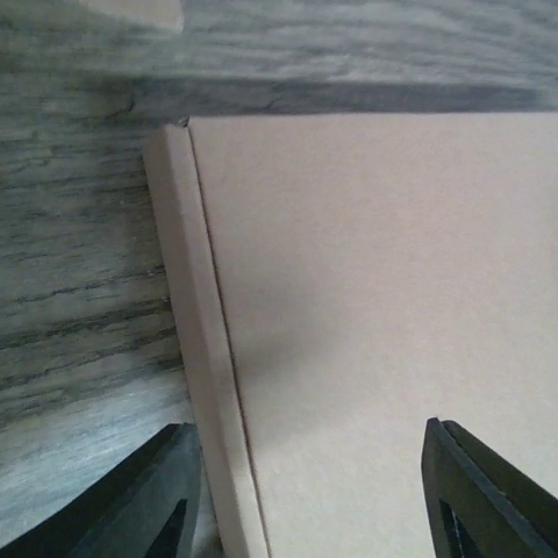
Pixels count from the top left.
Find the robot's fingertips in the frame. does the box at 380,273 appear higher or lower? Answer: The box at 380,273 is higher in the frame.
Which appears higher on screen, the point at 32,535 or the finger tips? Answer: In the image, the finger tips appear higher than the point at 32,535.
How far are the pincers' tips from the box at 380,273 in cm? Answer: The box at 380,273 is located 5.9 centimeters from the end effector's fingertips.
